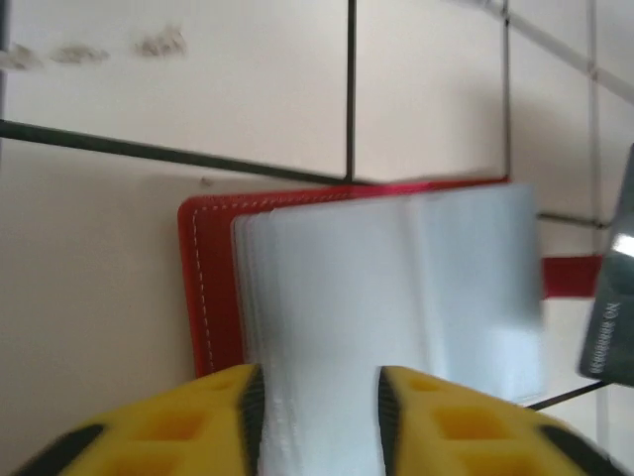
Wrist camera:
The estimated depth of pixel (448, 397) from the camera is 0.073 m.
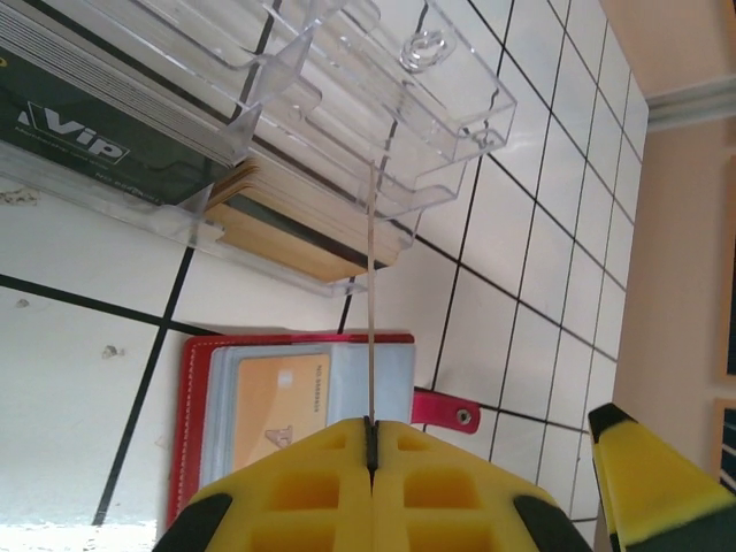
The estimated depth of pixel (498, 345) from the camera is 0.393 m.
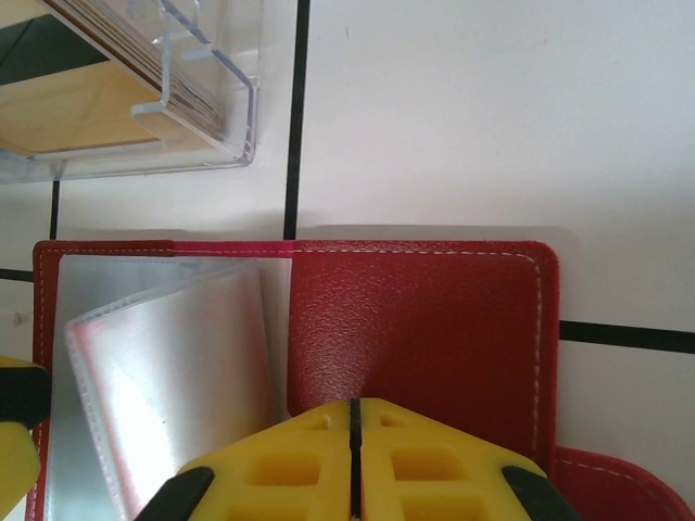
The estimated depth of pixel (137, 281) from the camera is 0.111 m.
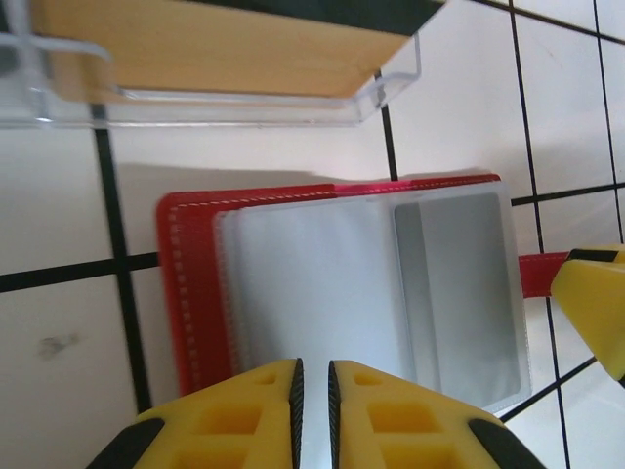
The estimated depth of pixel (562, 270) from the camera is 0.144 m.
